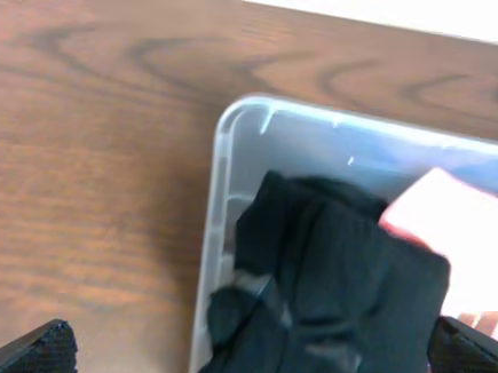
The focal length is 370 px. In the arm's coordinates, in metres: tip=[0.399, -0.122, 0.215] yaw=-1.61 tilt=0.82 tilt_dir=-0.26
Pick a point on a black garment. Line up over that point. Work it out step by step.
Black garment: at (247, 367)
Where the gripper would land: (179, 338)
Error right in the picture ~ 0.021 m
Error up in the picture ~ -0.012 m
Picture right, in the arm's axes = (cos(yaw), sin(yaw)) = (cos(-1.61), sin(-1.61)) = (-0.039, -0.999)
Picture up, in the arm's axes = (-sin(yaw), cos(yaw)) = (0.999, -0.039)
Move = error right * picture right + error up * picture up = 0.021 * (-0.039, -0.999) + (-0.012) * (0.999, -0.039) = (-0.013, -0.021) m
New position = tip + move = (0.399, -0.122) + (-0.013, -0.021) = (0.386, -0.143) m
Length of the move = sqrt((-0.013)**2 + (-0.021)**2) = 0.025 m
Lined up already (within 0.02 m)? 0.025 >= 0.02, so no
